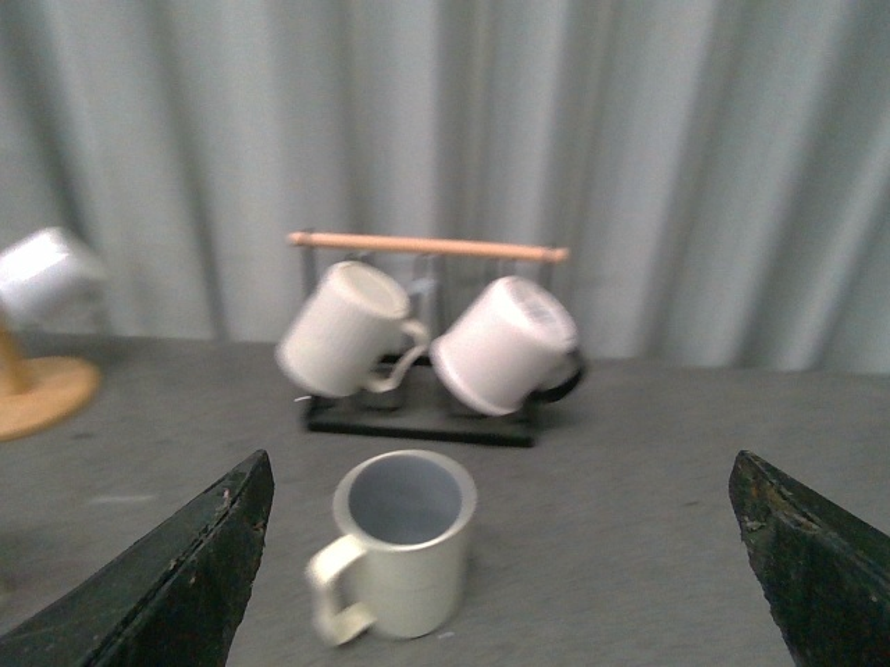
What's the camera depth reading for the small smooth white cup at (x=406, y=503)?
Approximately 40.2 cm.
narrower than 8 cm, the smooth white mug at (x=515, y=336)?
no
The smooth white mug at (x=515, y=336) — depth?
It's about 43.9 cm away.
